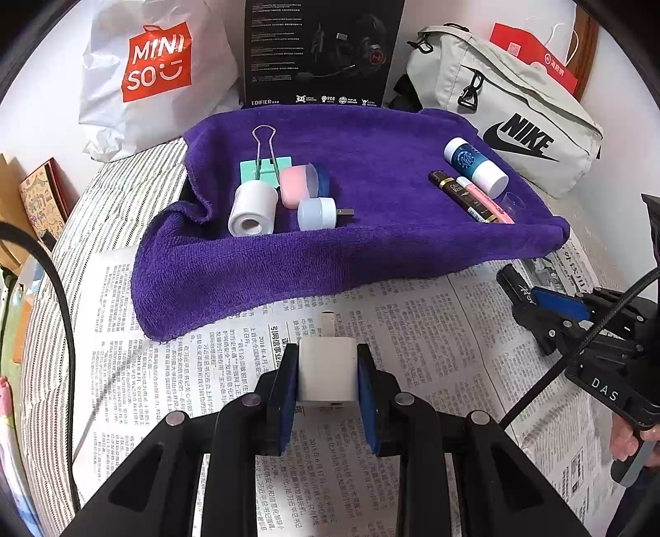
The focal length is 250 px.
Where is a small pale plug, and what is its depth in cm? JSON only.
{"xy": [320, 214], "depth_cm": 14.9}
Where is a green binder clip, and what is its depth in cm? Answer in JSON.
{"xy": [264, 165], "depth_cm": 17.8}
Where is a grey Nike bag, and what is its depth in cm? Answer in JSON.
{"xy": [507, 112], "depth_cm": 22.4}
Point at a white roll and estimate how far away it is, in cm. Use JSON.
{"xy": [253, 210], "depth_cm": 13.8}
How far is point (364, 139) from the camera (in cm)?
25.1
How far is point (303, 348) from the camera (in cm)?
10.6
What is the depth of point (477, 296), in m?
0.158
